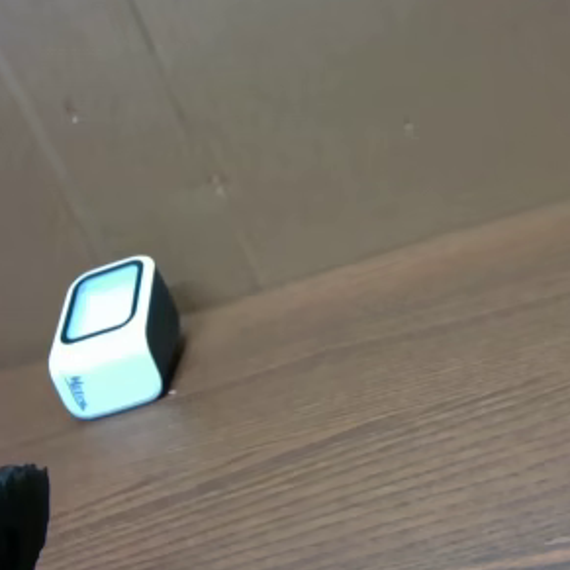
How wide is the small white box, for grasping purposes in centimeters? Use a full sentence.
Answer:
The small white box has a width of 11.2 centimeters.
